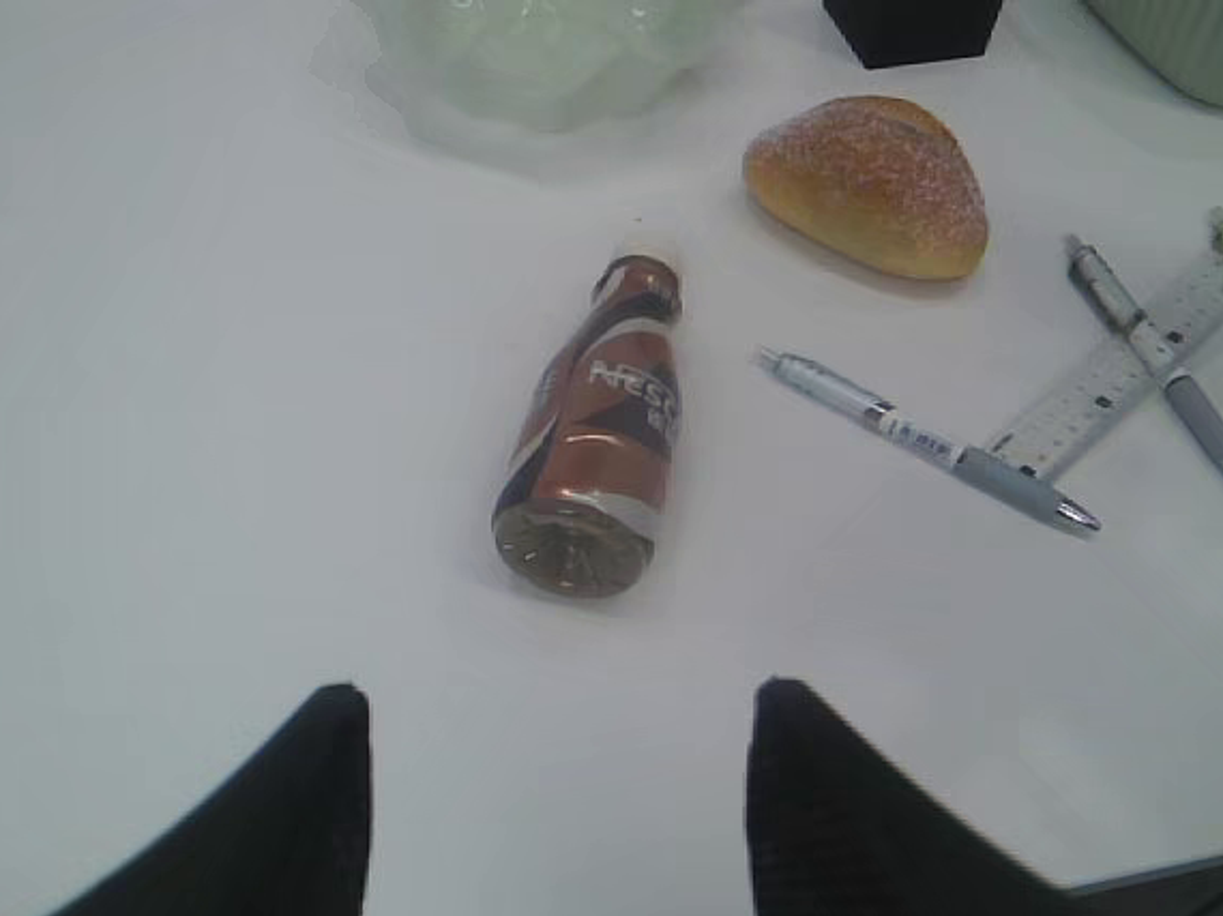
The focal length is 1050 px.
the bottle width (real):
54mm
